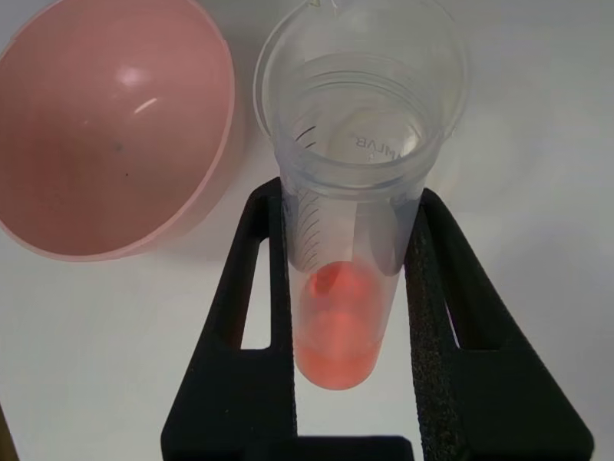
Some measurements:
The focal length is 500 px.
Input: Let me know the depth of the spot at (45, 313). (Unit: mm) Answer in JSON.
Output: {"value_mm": 327}
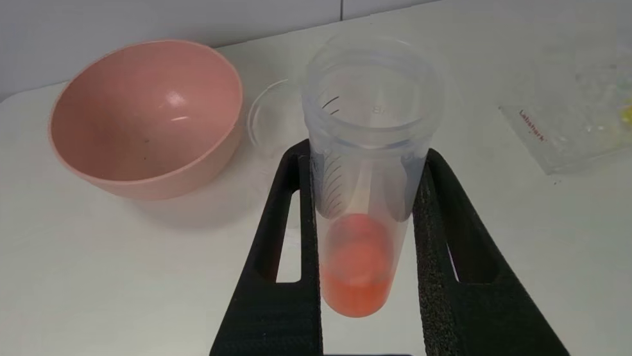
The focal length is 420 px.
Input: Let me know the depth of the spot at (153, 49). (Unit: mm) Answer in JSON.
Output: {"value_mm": 365}
